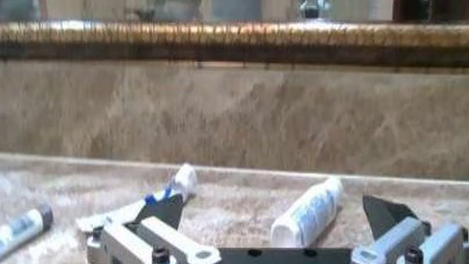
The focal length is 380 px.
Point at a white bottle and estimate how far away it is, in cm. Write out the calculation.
Location: (311, 214)
Edge pixels: (295, 202), (323, 230)
Size in pixels = sqrt((323 - 295)^2 + (230 - 202)^2) = 40 px
Actual size ≈ 4.2 cm
Distance = focal length * actual size / size in pixels = 380 * 4.2 / 40 = 39.9 cm
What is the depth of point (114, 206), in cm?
51.2
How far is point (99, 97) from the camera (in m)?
0.622
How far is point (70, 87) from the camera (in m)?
0.627
